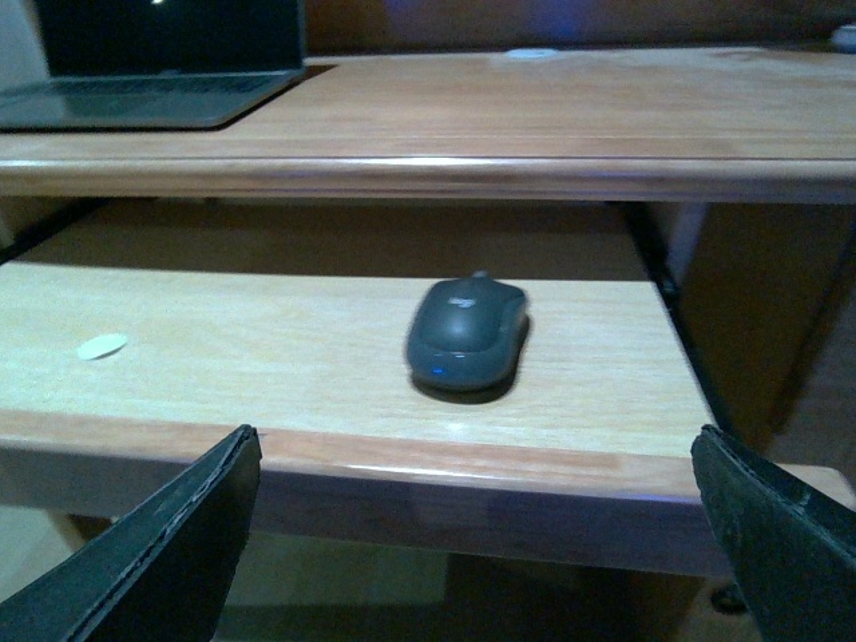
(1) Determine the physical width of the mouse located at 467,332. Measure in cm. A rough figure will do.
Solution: It's about 6 cm across.
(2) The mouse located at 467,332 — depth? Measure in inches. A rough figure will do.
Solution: Around 10 in.
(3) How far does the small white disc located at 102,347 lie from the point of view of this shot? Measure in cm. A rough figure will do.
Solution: Close to 32 cm.
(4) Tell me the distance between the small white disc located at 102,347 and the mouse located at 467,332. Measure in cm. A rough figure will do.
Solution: About 23 cm apart.
